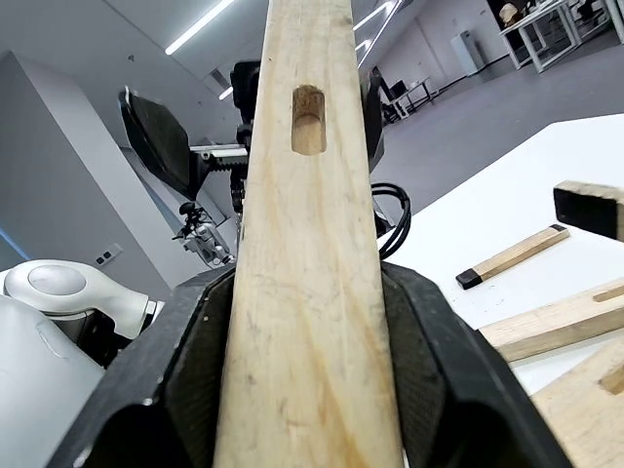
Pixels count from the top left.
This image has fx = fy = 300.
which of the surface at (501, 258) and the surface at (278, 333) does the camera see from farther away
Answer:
The surface at (501, 258)
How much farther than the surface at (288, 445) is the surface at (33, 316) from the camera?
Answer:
About 19 centimeters
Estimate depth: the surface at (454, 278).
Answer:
About 43 centimeters
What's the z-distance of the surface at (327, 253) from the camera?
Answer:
About 8 centimeters
